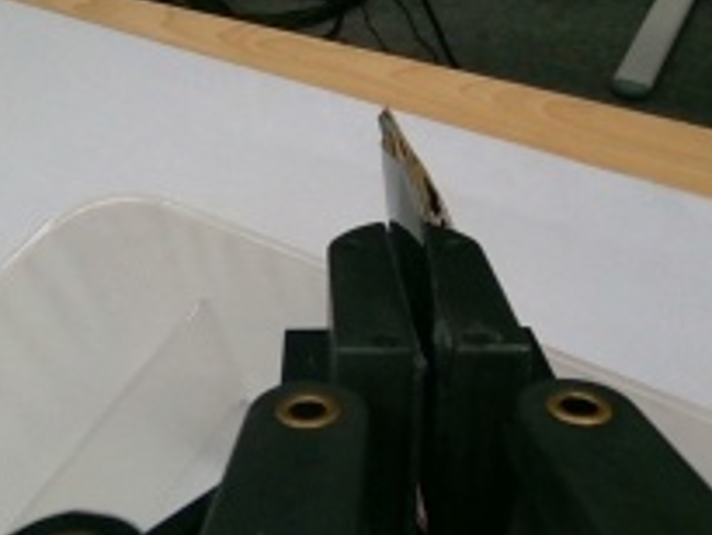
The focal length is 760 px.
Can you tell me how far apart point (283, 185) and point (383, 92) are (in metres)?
0.10

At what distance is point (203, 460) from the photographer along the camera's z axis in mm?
274

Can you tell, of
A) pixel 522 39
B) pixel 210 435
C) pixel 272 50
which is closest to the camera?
pixel 210 435

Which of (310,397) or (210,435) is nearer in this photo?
(310,397)

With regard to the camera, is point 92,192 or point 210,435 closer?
point 210,435

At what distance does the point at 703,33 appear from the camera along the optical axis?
4.769ft

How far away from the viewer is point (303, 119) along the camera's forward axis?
38.1cm

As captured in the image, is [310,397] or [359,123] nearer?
[310,397]

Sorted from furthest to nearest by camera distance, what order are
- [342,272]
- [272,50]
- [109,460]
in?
1. [272,50]
2. [109,460]
3. [342,272]

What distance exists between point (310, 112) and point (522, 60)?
1.18 meters

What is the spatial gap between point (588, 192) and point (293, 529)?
30.6 centimetres

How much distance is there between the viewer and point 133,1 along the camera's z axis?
495mm

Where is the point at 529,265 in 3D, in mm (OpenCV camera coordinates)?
(72, -1, 317)

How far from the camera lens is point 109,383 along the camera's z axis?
0.848 feet

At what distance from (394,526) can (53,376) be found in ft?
0.61

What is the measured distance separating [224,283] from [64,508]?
3.16 inches

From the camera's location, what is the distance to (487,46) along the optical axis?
1.50 metres

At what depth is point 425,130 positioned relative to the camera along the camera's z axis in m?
0.37

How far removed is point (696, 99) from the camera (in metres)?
1.34

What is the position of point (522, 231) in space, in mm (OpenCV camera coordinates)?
(72, -16, 328)

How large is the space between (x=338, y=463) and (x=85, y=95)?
393 mm

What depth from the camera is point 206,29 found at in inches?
18.30

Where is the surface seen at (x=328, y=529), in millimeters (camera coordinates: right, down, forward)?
(-2, 19, 56)
